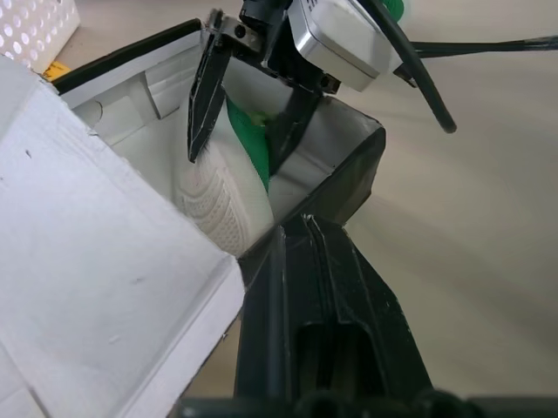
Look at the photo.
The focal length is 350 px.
The depth of the shoes @ (229, 196) exceeds that of the surface at (94, 218) by 50 mm.
As far as I can tell, the surface at (241, 181) is 168 mm from the camera.
The straight-line distance between the shoes @ (229, 196) and the surface at (26, 395) is 104 mm.
From the viewpoint of this photo, the surface at (21, 133) is 126 mm away.
